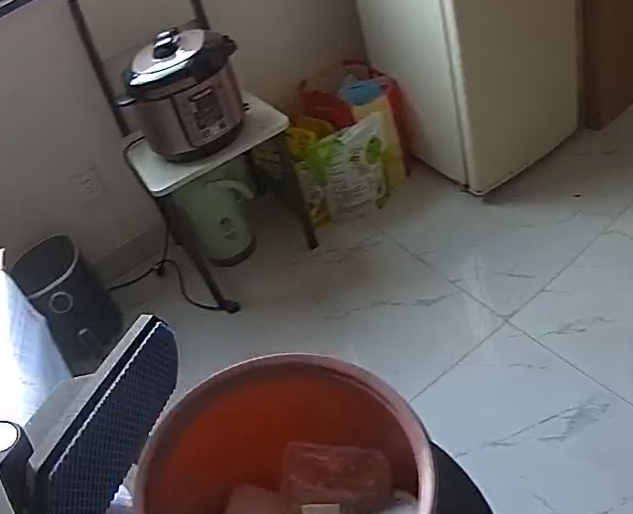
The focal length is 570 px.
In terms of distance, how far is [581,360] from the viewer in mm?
1171

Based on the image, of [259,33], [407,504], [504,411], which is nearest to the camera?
[407,504]

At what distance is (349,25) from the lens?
1777mm

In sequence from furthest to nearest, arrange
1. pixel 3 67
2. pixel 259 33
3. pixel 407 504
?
pixel 259 33 > pixel 3 67 > pixel 407 504

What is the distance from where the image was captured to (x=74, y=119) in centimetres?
149.8

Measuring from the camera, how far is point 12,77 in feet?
4.398

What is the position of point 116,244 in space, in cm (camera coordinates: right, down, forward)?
(-64.2, -2.1, 176.9)

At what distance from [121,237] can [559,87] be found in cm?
143.9

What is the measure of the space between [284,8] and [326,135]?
42.6cm

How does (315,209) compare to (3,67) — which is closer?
(3,67)

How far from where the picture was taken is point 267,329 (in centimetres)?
150.5

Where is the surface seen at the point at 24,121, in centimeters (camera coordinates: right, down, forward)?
(-82.6, -33.4, 142.1)

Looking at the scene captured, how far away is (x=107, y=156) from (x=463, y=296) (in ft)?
3.539

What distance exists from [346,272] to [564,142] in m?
0.835

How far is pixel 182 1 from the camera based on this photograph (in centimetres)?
147.8

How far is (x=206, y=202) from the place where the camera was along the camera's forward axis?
156.4cm

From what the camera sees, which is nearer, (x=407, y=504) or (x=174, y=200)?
(x=407, y=504)

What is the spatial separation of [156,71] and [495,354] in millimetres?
996

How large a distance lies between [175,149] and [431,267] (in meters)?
0.723

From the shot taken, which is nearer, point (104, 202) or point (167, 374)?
point (167, 374)

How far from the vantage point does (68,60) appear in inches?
55.21

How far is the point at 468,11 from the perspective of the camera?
4.063 feet

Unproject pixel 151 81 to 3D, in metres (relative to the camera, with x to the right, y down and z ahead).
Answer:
(-0.377, -0.373, 1.198)
